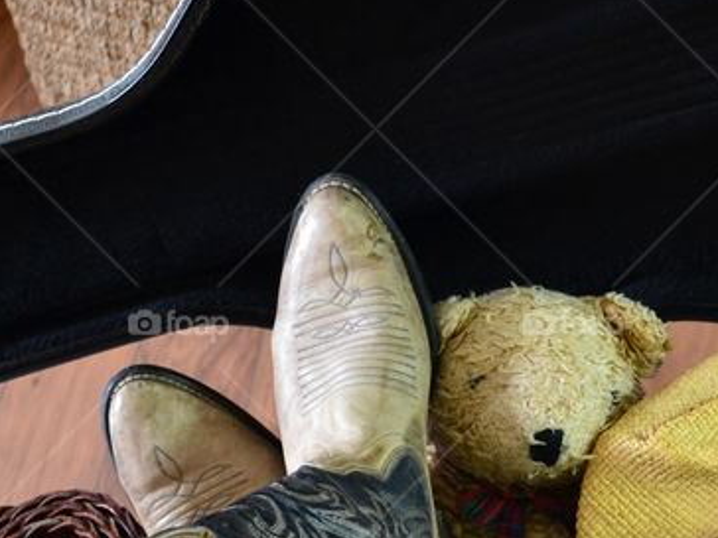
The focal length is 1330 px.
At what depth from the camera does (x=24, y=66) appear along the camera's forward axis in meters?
1.51

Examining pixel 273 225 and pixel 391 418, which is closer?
pixel 391 418

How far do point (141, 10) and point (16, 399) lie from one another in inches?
14.3

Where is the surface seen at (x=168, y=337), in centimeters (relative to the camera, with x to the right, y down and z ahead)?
(-17, 6, 124)

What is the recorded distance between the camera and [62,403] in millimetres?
1233

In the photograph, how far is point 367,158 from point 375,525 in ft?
0.99

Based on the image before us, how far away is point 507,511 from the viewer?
0.77 meters

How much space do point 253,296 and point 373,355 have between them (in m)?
0.18

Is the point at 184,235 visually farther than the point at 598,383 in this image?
Yes

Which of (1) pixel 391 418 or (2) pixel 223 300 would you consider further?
(2) pixel 223 300

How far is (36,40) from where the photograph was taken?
1333 millimetres

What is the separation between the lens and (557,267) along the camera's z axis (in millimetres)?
878

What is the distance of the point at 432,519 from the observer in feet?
2.21

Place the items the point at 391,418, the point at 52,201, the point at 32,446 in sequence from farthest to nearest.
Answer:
1. the point at 32,446
2. the point at 52,201
3. the point at 391,418

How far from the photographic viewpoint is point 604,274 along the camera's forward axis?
0.88 m

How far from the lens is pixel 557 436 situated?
715 millimetres

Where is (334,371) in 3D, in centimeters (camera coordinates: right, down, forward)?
(-1, 6, 73)

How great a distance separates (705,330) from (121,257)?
529 millimetres

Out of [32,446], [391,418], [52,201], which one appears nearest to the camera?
[391,418]

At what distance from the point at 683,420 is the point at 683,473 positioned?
3cm

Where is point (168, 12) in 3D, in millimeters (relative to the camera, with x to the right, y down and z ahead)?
(-160, -218, 1190)

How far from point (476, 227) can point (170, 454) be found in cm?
24

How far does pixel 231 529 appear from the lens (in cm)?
51
